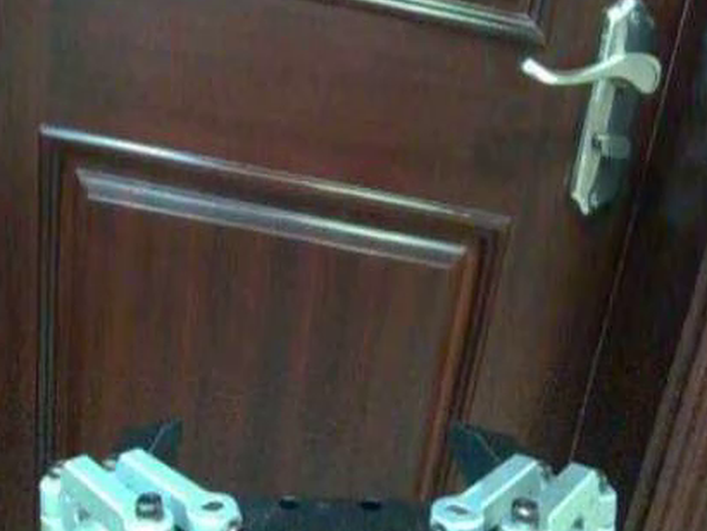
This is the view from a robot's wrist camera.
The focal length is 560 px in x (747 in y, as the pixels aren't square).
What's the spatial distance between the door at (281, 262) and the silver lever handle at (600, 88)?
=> ~0.318 meters
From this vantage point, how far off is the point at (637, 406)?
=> Roughly 0.542 meters from the viewpoint.
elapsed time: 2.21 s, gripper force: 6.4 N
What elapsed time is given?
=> 2.21 s
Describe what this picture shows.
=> A dark brown paneled door with a silver lever handle at the upper right is seen from behind a gripper whose two metal fingers show at the bottom.
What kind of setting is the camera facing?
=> A closed-looking doorway
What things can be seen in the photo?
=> A door, its handle and gripper fingers
